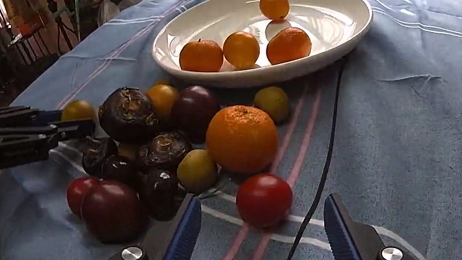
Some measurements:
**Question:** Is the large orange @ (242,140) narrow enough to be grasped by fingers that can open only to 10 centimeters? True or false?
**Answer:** true

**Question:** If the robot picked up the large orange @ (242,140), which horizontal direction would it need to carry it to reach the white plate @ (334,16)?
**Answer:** right

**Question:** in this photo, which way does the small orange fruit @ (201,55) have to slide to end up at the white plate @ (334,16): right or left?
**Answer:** right

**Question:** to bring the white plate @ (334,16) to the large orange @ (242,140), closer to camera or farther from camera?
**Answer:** closer

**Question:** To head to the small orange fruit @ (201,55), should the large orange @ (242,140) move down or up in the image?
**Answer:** up

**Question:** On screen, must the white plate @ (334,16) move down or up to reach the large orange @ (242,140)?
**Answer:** down

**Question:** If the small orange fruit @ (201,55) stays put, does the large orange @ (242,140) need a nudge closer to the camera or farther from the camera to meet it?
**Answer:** farther

